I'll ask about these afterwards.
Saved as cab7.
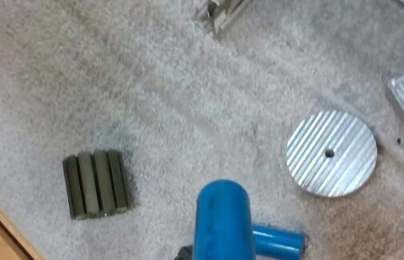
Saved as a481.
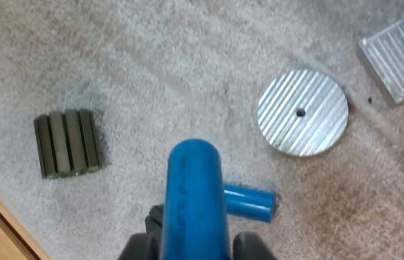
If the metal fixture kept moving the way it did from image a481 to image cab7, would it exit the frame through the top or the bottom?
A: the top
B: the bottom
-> B
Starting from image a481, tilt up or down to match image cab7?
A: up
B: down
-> A
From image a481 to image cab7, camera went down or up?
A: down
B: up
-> B
